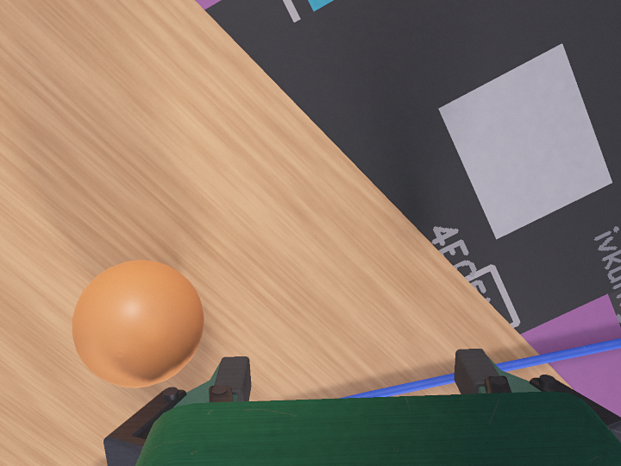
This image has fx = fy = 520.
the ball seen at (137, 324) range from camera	158 mm
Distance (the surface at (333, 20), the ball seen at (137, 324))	116 mm
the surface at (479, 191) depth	191 mm
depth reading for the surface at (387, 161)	187 mm
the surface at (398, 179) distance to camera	189 mm
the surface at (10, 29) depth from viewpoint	171 mm
